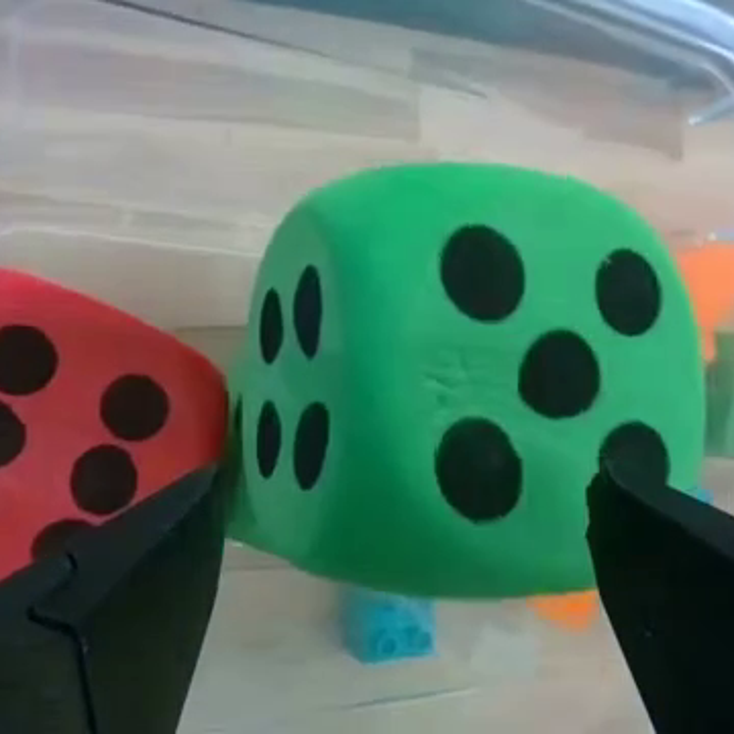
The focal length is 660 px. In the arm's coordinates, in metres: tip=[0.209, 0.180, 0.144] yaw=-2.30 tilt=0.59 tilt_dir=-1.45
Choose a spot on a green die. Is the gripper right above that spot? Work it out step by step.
Green die: at (472, 355)
Spot straight below the gripper: (405, 488)
Gap right in the picture: about 0.011 m
Gap up in the picture: about 0.022 m
Picture right, in the arm's axes = (cos(yaw), sin(yaw)) = (cos(-2.30), sin(-2.30)) = (-0.666, -0.746)
Picture up, in the arm's axes = (-sin(yaw), cos(yaw)) = (0.746, -0.666)
Move = gap right * picture right + gap up * picture up = 0.011 * (-0.666, -0.746) + 0.022 * (0.746, -0.666) = (0.009, -0.023) m
Target = tip + move = (0.209, 0.180) + (0.009, -0.023) = (0.218, 0.157) m
Distance to move = sqrt(0.009^2 + (-0.023)^2) = 0.025 m
Lined up (within 0.02 m)? 0.025 >= 0.02, so no
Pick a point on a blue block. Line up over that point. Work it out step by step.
Blue block: at (386, 618)
Spot straight below the gripper: (405, 488)
Gap right in the picture: about 0.066 m, after correcting for the viewing angle (in raw pixels, the point is left of the landing spot)
Gap up in the picture: about -0.065 m
Picture right, in the arm's axes = (cos(yaw), sin(yaw)) = (cos(-2.30), sin(-2.30)) = (-0.666, -0.746)
Picture up, in the arm's axes = (-sin(yaw), cos(yaw)) = (0.746, -0.666)
Move = gap right * picture right + gap up * picture up = 0.066 * (-0.666, -0.746) + (-0.065) * (0.746, -0.666) = (-0.092, -0.006) m
Target = tip + move = (0.209, 0.180) + (-0.092, -0.006) = (0.117, 0.174) m
Distance to move = sqrt((-0.092)^2 + (-0.006)^2) = 0.092 m
Lined up already (within 0.02 m)? 0.092 >= 0.02, so no
